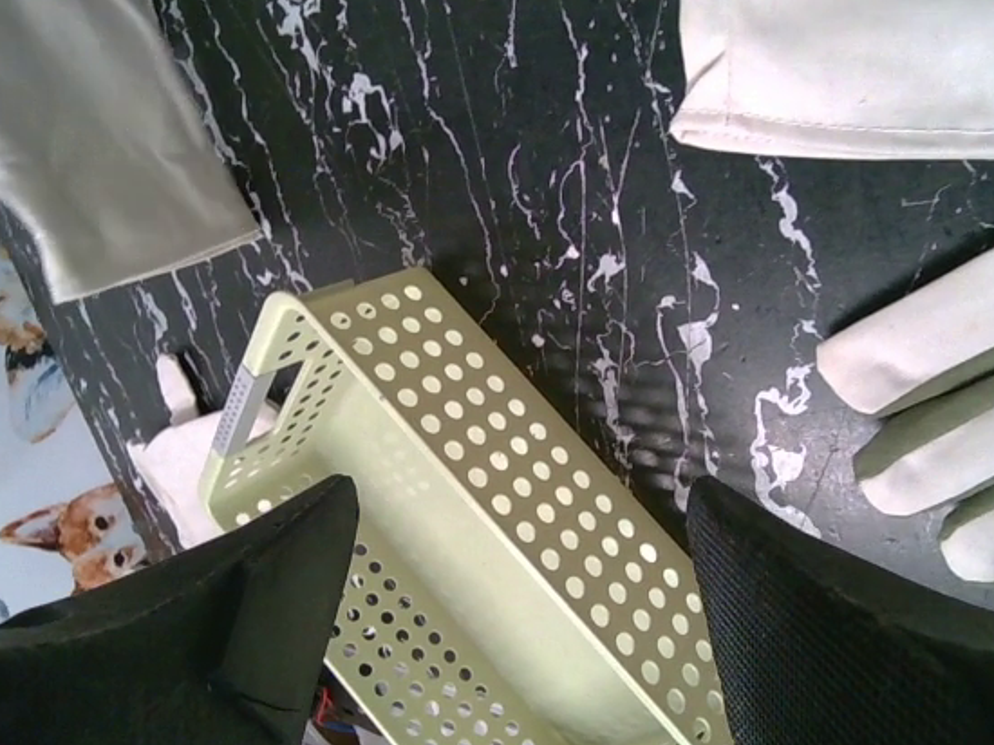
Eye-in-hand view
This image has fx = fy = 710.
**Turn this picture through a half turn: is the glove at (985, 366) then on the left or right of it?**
Left

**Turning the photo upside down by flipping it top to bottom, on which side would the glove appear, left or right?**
Right

